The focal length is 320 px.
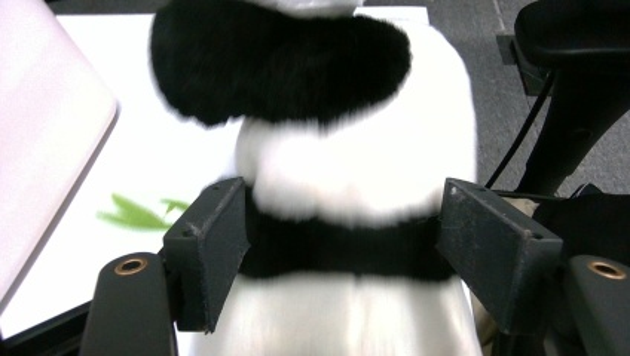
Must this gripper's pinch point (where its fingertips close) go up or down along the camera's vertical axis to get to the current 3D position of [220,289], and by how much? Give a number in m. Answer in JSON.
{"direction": "down", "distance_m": 0.020}

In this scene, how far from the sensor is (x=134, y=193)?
27.5 cm

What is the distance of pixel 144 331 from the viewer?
0.162ft

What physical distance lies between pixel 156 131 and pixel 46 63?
0.094 metres

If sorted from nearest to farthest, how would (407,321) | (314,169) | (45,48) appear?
(407,321) < (314,169) < (45,48)

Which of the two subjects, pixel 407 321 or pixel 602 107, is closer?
pixel 407 321

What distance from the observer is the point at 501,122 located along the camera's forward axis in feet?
3.698

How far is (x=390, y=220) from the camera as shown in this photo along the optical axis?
99 mm

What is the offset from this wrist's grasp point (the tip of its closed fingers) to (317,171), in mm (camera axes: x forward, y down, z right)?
(4, -10, -9)

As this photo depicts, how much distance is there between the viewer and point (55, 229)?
26.3 cm

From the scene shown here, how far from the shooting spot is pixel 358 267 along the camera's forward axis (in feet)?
0.316

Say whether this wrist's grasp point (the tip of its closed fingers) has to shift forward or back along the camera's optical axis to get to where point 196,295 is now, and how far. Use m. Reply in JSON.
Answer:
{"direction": "back", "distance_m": 0.043}

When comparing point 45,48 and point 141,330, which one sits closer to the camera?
point 141,330

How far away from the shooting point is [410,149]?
124 mm

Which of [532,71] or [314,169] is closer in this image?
[314,169]

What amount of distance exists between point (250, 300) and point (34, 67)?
0.814ft

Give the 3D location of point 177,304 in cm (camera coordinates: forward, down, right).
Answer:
(6.8, 2.7, -2.9)

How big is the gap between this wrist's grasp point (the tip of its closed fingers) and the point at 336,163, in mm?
14

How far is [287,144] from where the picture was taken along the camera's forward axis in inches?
4.67

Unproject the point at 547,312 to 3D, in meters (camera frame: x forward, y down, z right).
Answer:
(0.067, 0.028, 0.049)

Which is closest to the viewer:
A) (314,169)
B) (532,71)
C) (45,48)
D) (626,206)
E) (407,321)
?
(407,321)

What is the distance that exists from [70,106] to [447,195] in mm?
294

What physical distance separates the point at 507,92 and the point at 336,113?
4.320 ft

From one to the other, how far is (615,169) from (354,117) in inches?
50.81

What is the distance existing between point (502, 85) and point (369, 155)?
4.367 feet

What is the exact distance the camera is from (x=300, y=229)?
0.098 meters

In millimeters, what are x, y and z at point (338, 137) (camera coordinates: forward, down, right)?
(120, -15, 8)
